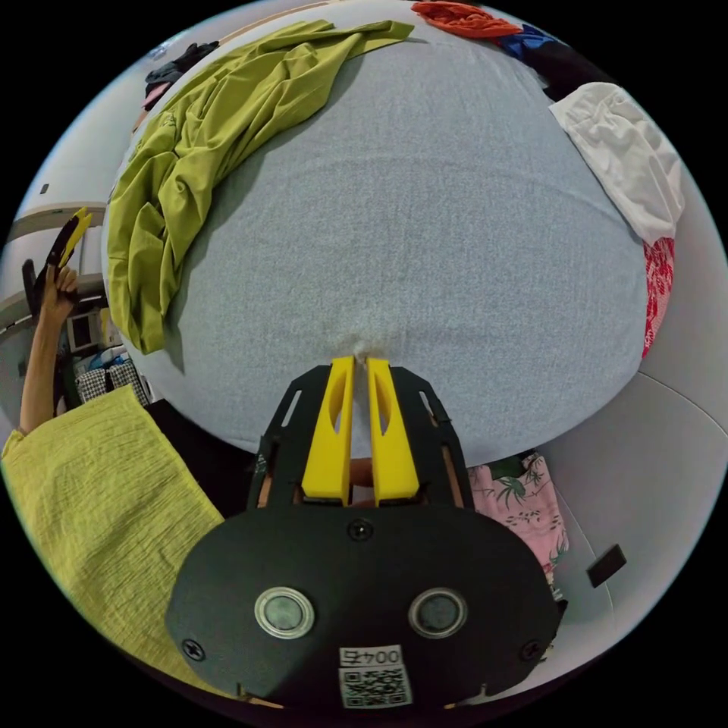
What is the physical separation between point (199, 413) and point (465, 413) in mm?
451

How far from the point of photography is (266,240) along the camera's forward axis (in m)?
0.214

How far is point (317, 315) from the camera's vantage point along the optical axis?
23.6 centimetres

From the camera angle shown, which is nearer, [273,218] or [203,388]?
[273,218]

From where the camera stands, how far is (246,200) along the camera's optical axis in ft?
0.649

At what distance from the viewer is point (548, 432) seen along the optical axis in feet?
0.769

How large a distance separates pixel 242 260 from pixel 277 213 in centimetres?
7.6

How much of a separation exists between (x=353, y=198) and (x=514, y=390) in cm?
29.6

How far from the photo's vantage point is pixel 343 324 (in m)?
0.234

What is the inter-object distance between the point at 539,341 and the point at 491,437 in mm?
138

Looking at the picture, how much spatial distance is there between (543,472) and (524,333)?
0.914m

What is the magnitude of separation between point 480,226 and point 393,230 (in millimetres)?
97

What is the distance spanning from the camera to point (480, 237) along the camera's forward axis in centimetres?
18.2

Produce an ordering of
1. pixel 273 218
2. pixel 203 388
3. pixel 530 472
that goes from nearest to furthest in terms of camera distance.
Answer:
pixel 273 218 < pixel 203 388 < pixel 530 472

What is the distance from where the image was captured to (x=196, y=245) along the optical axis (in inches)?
8.86

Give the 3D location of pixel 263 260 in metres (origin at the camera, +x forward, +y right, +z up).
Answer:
(0.223, -0.126, 0.136)

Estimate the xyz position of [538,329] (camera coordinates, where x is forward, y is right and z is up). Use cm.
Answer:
(20.0, 20.9, 5.0)

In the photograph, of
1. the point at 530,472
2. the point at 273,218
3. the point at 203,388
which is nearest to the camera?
the point at 273,218

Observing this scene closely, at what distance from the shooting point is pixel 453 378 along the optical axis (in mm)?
233

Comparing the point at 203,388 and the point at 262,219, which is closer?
the point at 262,219

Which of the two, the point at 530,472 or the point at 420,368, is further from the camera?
the point at 530,472

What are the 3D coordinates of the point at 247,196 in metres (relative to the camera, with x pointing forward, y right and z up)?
(0.195, -0.156, 0.230)

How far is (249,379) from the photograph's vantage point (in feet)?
0.916
